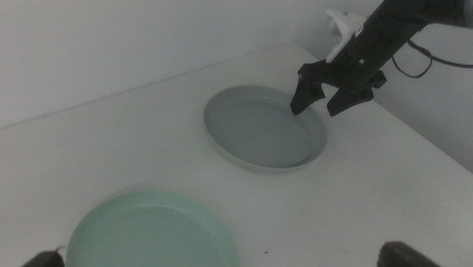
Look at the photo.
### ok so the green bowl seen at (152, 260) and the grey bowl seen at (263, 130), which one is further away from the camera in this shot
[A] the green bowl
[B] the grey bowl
B

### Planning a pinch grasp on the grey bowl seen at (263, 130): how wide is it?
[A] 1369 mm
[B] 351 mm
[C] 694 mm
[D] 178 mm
D

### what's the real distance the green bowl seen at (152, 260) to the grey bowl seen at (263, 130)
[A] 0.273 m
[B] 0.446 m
A

